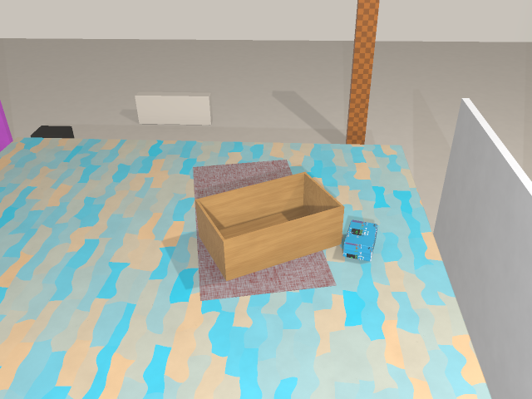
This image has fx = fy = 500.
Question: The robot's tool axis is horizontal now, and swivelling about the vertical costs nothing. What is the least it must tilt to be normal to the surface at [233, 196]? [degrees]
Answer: 0°.

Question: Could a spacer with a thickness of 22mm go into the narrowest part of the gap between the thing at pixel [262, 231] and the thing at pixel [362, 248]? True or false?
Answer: False.

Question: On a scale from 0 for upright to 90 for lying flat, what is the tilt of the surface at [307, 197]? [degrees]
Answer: 0°.

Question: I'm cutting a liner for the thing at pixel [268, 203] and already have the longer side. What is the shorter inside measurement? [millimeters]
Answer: 154mm.

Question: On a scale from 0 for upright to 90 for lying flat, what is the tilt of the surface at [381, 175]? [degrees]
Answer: 90°.

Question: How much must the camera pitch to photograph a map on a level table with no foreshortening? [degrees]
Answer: 57°.

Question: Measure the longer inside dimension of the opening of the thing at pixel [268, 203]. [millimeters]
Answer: 256mm.

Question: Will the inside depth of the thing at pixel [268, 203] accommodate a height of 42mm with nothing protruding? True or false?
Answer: True.

